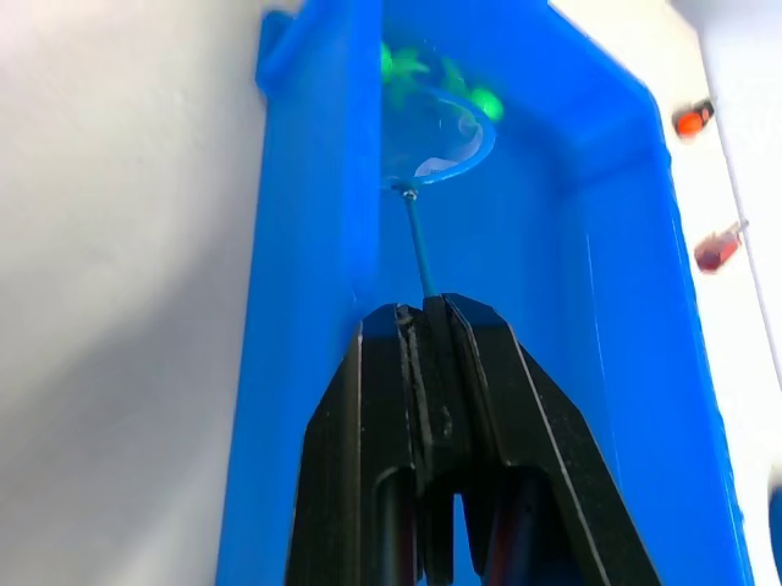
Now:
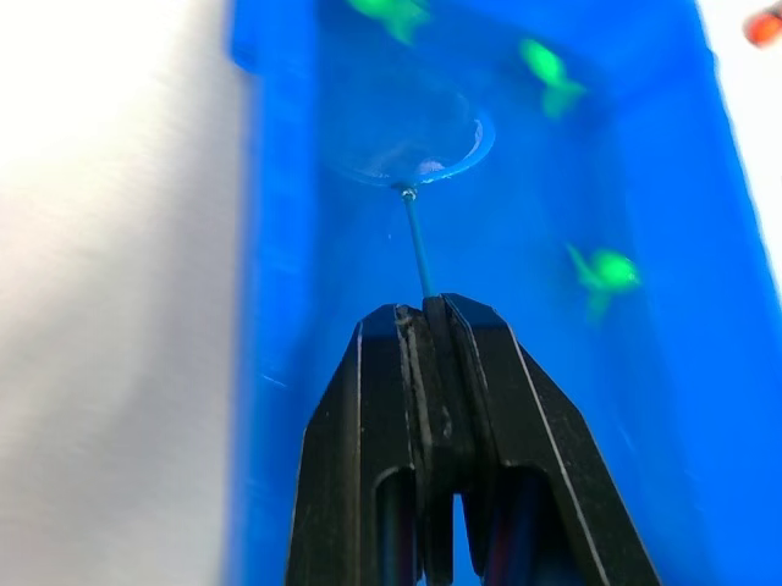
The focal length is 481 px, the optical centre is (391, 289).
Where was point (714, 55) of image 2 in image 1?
[668, 151]
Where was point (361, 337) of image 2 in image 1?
on the gripper
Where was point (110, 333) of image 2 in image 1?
[92, 343]
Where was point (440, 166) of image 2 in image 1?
moved
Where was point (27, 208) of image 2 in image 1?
[18, 200]
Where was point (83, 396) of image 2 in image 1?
[56, 408]
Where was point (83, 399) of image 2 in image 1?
[55, 412]
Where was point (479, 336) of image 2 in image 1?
on the gripper
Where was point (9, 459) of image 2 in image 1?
out of view
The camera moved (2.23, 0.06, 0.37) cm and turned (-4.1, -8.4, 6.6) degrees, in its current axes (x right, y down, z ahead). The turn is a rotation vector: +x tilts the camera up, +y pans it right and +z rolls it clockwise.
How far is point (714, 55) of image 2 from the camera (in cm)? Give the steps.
Match in image 1: (668, 151)
Lens distortion: small
Without the rotation = (668, 151) rotated by (4.1, 8.4, -6.6) degrees = (758, 56)
Disparity in x = 758 - 714 = 44 px
Pixels from centre = 758 - 391 = 367 px
Depth = (focal length × move right - pixels from centre × move ahead) / disparity = (481 × 2.23 - 367 × 0.37) / 44 = (1072.63 - 135.79) / 44 = 936.84 / 44 = 21.3 cm
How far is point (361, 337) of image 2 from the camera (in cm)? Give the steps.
Match in image 1: it moves with the camera, so can't triangulate
Depth ≈ 7.3 cm
